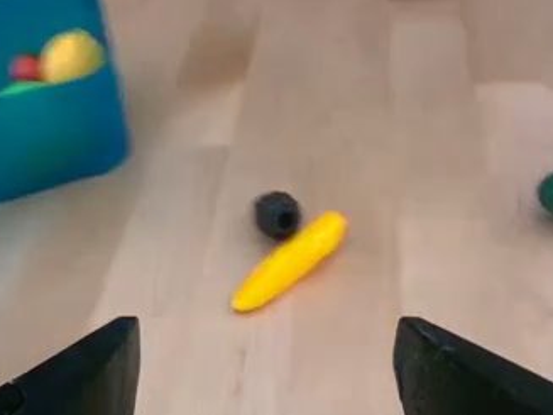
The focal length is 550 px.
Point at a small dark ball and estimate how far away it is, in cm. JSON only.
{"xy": [278, 212], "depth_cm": 25.5}
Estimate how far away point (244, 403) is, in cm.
22.0
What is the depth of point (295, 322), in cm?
24.0
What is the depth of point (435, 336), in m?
0.095
